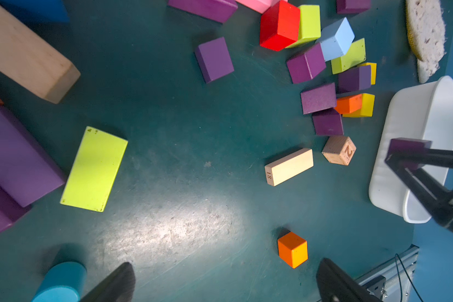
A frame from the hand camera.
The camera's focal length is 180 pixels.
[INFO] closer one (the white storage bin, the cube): the cube
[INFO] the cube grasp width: 31 millimetres
